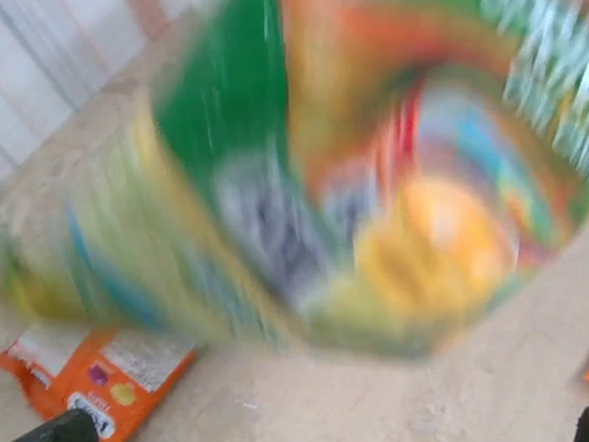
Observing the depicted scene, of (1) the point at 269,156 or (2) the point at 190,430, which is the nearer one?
(1) the point at 269,156

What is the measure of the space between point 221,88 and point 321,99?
16 millimetres

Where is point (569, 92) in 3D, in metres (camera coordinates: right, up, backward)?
(0.051, 0.024, -0.095)

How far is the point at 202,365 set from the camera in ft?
1.281

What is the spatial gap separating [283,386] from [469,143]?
1.003 ft

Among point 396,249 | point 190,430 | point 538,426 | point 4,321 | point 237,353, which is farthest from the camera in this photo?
point 4,321

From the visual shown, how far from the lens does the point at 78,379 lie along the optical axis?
37.8 cm

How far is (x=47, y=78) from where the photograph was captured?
55.3 centimetres

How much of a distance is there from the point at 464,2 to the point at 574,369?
32.6cm

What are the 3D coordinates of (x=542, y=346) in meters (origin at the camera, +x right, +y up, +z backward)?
(0.172, -0.087, -0.345)

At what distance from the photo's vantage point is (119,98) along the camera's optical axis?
23.25 inches

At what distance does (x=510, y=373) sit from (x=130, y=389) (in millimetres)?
266

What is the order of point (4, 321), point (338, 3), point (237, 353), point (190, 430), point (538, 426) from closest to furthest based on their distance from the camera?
point (338, 3) < point (538, 426) < point (190, 430) < point (237, 353) < point (4, 321)

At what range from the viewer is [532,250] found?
11.6 cm

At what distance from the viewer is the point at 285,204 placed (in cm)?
9.5

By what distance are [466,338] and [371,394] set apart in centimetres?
7.9

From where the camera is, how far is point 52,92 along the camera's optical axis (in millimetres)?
563

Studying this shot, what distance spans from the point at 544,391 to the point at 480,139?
0.296 metres

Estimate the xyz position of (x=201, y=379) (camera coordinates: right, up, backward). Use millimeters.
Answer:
(-69, -118, -384)

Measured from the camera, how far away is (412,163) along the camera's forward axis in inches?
3.59

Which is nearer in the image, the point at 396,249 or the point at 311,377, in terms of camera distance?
the point at 396,249

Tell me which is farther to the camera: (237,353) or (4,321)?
(4,321)

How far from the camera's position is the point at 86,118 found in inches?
22.92
